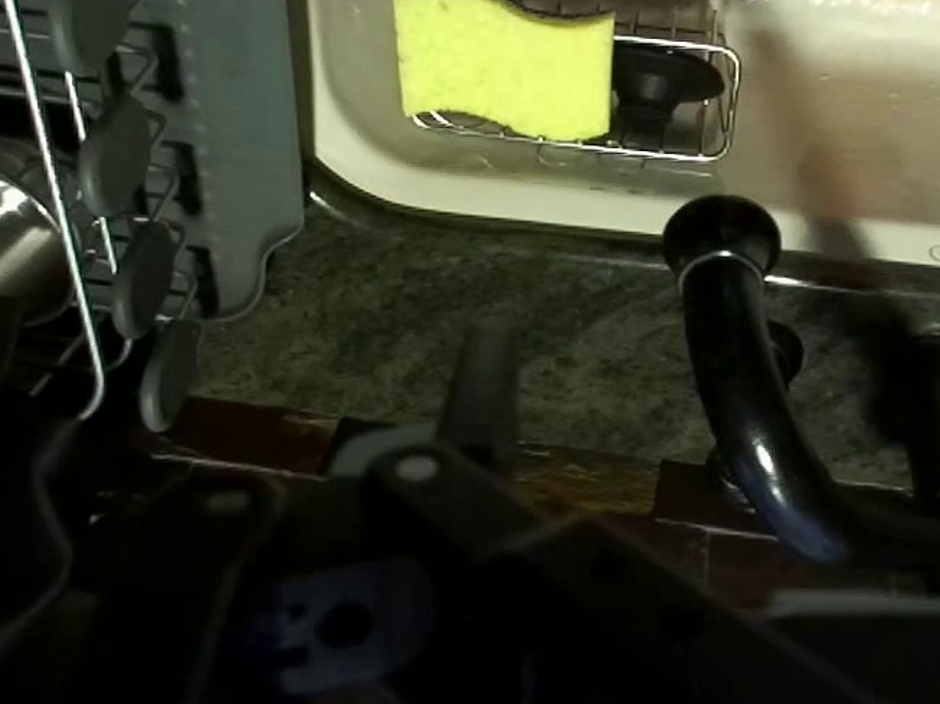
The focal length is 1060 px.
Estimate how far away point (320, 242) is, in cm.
57.5
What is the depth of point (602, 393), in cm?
60.8
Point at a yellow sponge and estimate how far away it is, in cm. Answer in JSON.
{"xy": [504, 62], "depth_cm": 55.7}
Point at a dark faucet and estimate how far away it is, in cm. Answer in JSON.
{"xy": [721, 239], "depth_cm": 29.2}
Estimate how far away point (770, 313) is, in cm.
56.0
